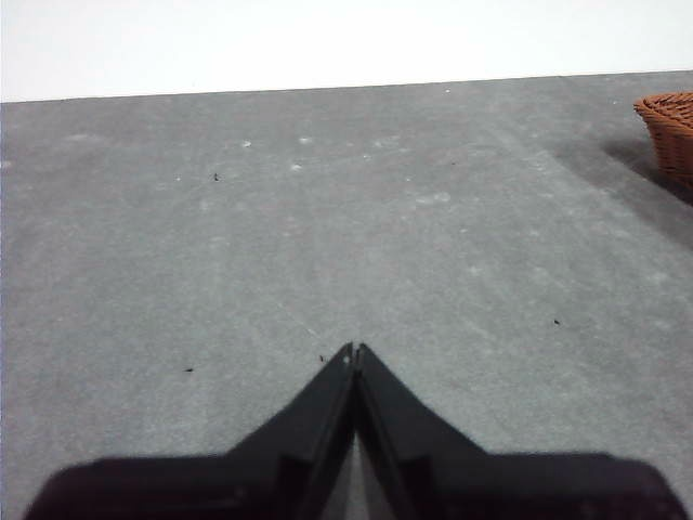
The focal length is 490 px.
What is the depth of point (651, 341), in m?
0.289
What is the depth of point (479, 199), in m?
0.431
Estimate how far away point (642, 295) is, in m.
0.324
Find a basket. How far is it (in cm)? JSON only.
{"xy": [667, 113], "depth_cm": 43.5}
